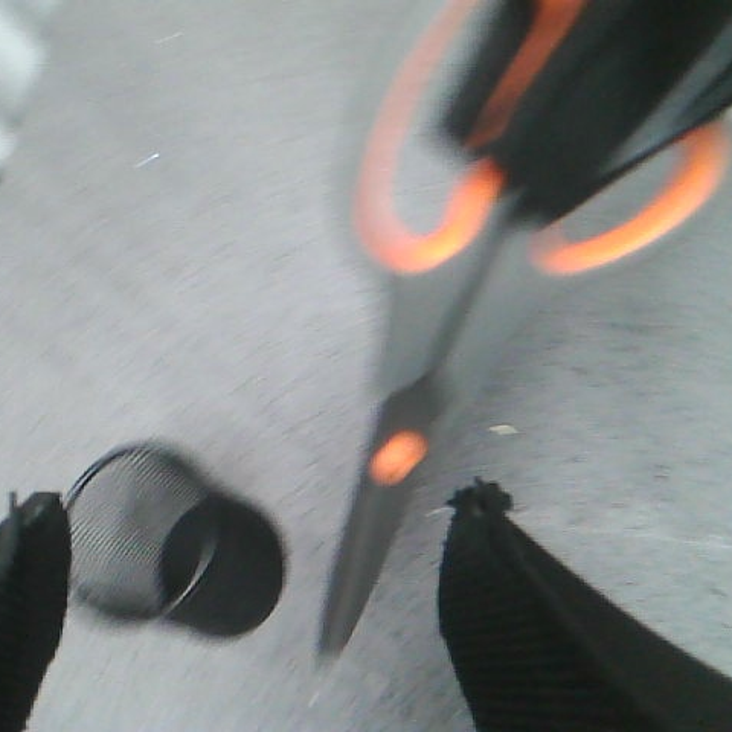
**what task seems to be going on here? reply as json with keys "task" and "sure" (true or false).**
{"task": "moving scissors around near a mesh cup, maybe to put them in it", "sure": false}

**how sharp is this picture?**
pretty blurry, looks like motion blur

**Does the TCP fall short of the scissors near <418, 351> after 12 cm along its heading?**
no

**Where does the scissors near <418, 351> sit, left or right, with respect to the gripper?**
right

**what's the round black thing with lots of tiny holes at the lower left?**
it looks like a mesh cup, the kind used to hold pens.

